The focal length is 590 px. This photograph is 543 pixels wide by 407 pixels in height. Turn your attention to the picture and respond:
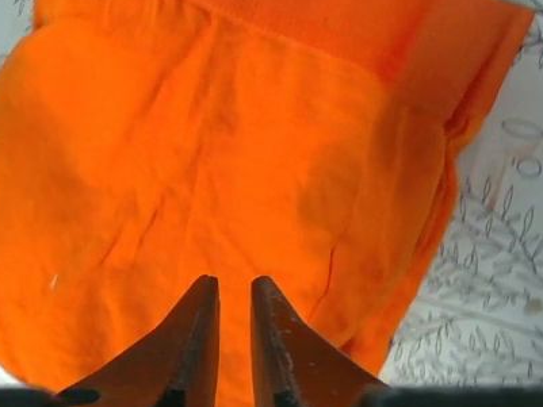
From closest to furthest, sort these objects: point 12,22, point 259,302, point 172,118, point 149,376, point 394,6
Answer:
point 149,376 → point 259,302 → point 394,6 → point 172,118 → point 12,22

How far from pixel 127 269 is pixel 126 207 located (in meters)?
0.02

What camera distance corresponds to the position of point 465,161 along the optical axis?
7.14 inches

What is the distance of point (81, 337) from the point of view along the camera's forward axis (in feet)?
0.74

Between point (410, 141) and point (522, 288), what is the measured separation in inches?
2.28

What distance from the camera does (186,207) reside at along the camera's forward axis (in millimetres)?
211

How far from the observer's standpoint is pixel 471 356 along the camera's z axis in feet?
0.63

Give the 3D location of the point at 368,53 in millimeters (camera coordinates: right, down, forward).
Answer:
(28, -43, 170)

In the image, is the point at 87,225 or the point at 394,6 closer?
the point at 394,6

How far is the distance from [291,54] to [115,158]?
0.249 feet

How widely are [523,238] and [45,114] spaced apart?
168 millimetres

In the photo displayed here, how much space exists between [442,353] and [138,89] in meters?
0.14

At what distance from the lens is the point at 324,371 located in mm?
84

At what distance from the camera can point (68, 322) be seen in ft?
0.74

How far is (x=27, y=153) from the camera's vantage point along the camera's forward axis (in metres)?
0.22

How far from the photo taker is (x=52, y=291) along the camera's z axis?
0.744 feet

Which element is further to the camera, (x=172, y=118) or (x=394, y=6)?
(x=172, y=118)

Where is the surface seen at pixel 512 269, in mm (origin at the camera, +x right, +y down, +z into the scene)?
(73, 20, 181)

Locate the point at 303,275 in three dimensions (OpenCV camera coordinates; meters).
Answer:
(0.010, 0.024, 0.195)

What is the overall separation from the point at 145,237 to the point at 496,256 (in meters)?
0.12

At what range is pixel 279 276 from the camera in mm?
200

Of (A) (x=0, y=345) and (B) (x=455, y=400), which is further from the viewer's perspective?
(A) (x=0, y=345)

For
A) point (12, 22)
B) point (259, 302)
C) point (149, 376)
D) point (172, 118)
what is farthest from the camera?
point (12, 22)
